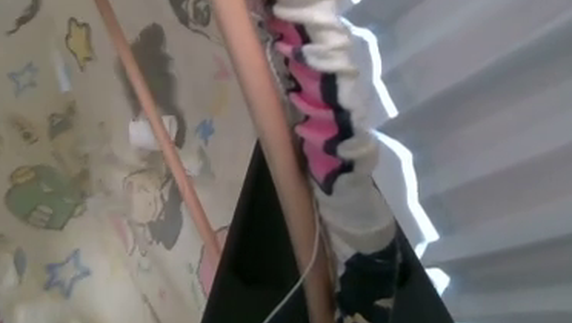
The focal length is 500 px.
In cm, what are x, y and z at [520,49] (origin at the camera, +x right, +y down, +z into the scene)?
(52.6, -25.2, 113.7)

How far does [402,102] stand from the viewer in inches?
57.23

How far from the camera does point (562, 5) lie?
1061 millimetres

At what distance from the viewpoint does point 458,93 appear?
1281 millimetres

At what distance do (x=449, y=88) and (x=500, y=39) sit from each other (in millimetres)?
174

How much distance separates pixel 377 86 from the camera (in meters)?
1.502

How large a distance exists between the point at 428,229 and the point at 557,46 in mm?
572

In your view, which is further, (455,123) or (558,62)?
(455,123)

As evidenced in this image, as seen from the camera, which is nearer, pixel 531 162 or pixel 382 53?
pixel 531 162

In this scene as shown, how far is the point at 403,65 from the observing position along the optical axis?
143.7cm

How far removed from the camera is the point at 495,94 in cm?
119.8

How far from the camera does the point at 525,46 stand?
1126 millimetres

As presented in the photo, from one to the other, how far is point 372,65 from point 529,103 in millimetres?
517

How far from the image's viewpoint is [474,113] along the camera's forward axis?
125.0 centimetres

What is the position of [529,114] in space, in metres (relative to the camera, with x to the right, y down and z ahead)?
(0.539, -0.105, 1.128)

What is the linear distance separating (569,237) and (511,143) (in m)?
0.234

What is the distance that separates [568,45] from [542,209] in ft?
1.164

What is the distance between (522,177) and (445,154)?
0.718ft

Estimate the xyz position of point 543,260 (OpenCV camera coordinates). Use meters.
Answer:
(0.565, 0.217, 1.128)

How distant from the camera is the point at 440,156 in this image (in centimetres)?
134.2
